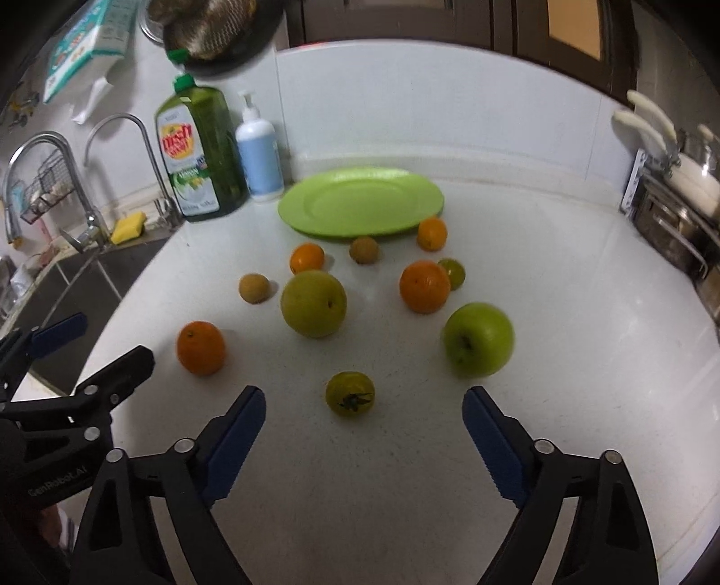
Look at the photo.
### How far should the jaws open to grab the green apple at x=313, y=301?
approximately 4.8 centimeters

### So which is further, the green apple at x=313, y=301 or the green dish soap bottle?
the green dish soap bottle

